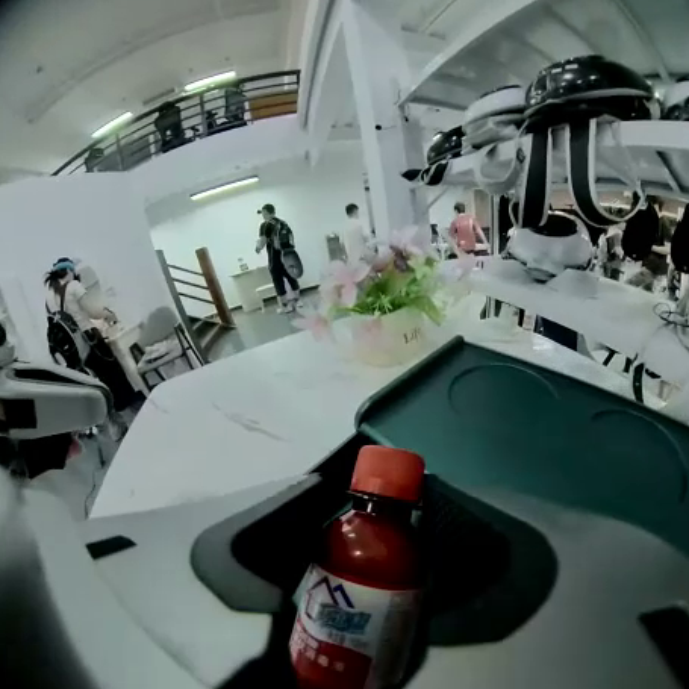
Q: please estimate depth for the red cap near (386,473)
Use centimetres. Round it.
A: Roughly 9 cm.
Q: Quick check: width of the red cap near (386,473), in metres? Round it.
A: Roughly 0.02 m.
